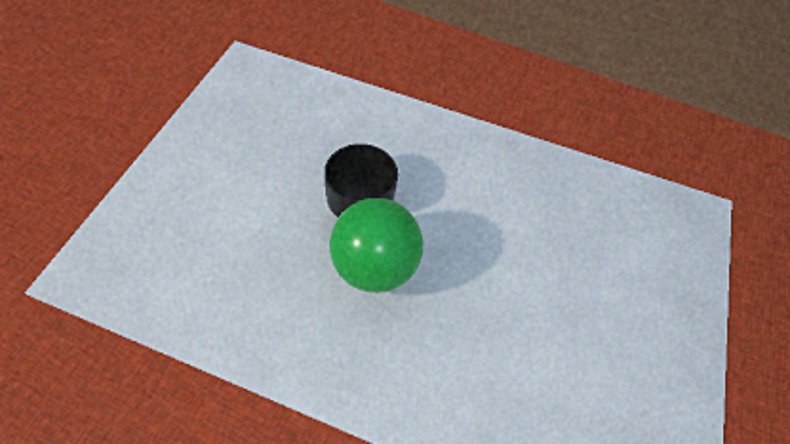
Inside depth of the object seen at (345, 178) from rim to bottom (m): 0.030 metres
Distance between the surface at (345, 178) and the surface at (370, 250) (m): 0.118 metres
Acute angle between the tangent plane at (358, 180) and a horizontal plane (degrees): 2°
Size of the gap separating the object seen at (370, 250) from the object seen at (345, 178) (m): 0.005 metres
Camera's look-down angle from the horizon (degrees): 57°
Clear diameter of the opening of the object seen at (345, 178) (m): 0.054 metres
